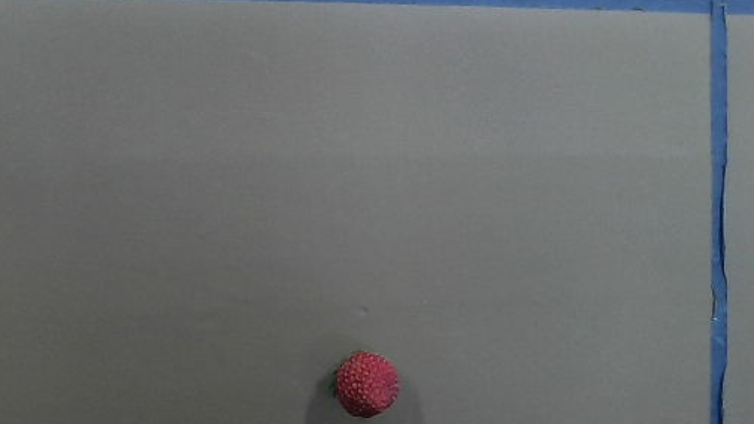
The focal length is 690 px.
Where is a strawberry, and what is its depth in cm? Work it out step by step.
Pixel: (366, 376)
Endpoints: (366, 353), (366, 417)
Apparent span = 417 - 353 = 64 px
Actual span ≈ 3.0 cm
Depth = focal length × actual span / apparent span = 690 × 3.0 / 64 = 32.3 cm
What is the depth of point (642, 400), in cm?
36.9
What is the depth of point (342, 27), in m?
0.344
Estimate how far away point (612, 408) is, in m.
0.367
